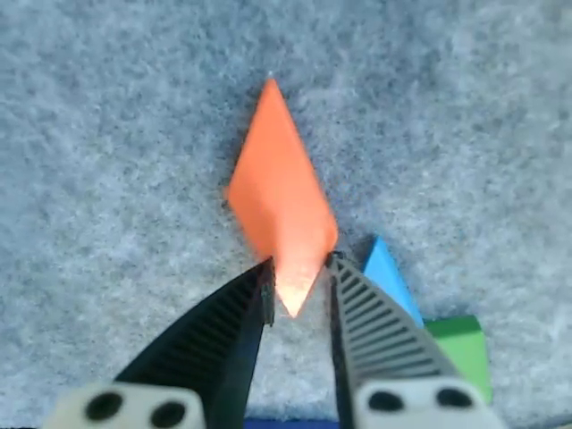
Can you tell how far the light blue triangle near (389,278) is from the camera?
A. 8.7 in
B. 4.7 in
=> B.
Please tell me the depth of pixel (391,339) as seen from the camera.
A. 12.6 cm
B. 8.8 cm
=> B.
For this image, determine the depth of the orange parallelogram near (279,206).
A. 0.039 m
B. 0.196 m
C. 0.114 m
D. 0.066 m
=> C.
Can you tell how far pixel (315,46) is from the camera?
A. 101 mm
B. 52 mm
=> A.
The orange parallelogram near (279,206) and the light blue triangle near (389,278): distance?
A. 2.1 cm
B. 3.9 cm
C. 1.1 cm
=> B.
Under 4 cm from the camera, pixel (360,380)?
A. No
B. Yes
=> A.
